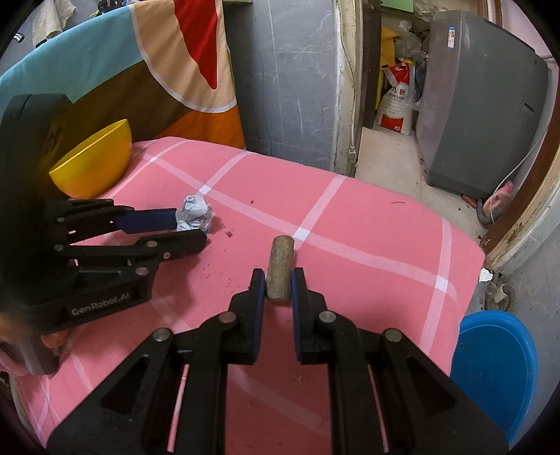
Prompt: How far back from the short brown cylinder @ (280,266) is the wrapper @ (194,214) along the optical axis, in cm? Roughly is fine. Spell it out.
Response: Three centimetres.

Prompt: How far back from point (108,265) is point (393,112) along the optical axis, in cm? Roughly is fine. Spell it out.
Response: Ninety-eight centimetres.

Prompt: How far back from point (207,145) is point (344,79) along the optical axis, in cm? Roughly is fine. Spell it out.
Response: Sixteen centimetres.

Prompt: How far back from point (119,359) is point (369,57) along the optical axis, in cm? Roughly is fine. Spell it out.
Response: Seventy-four centimetres.

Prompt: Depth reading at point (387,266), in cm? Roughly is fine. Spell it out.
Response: Twelve centimetres.

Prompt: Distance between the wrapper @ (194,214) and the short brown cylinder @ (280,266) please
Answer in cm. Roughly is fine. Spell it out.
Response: Eight centimetres.

